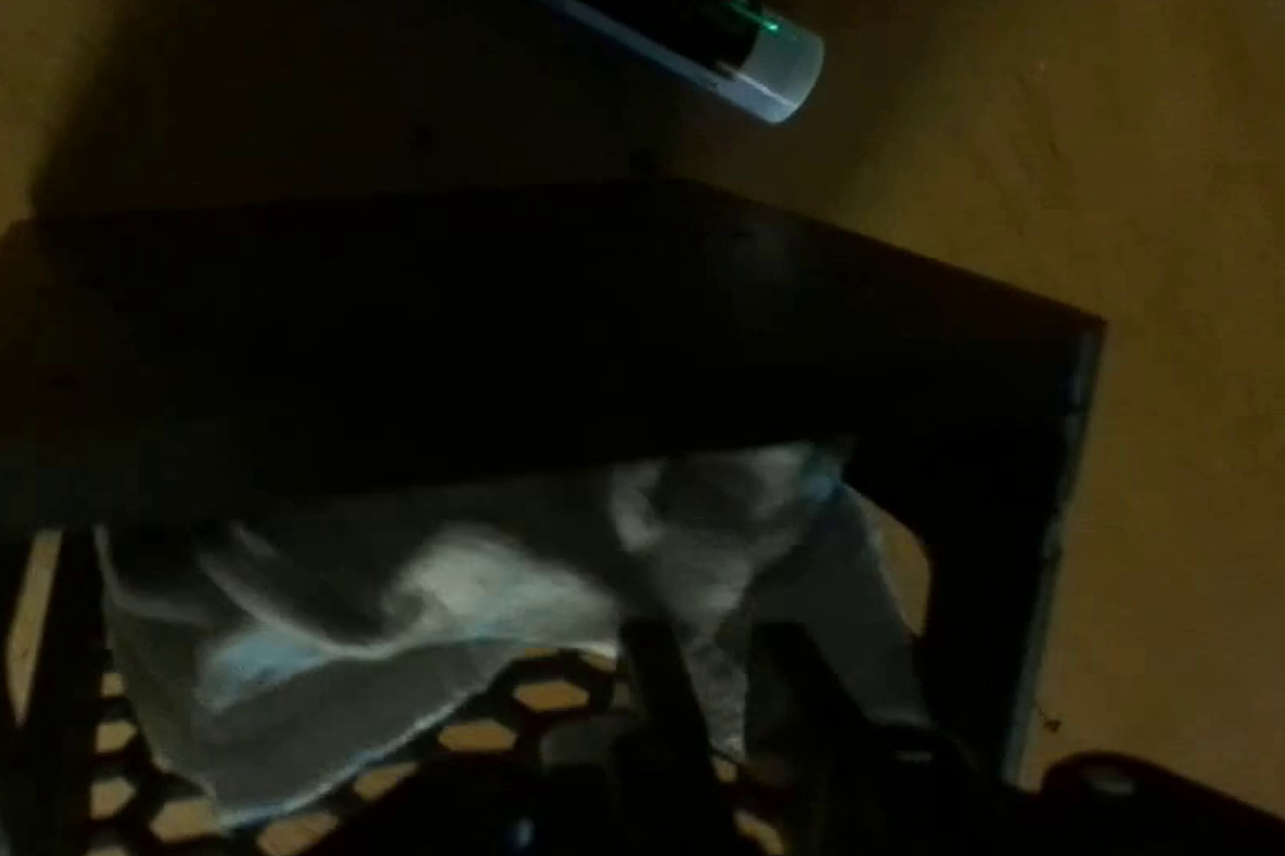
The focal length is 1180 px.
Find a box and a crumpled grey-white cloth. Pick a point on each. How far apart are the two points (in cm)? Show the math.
Box: pixel (523, 329), depth ≈ 13.9 cm
Crumpled grey-white cloth: pixel (466, 590), depth ≈ 15.6 cm
Offset in the image plane ≈ 3.2 cm
Depth offset = 15.6 - 13.9 = 1.7 cm
Total distance = √(offset in the image plane² + depth offset²) = √(3.2² + 1.7²) = 3.6 cm
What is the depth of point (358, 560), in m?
0.153
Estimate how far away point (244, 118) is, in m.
0.229
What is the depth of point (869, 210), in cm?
27.0
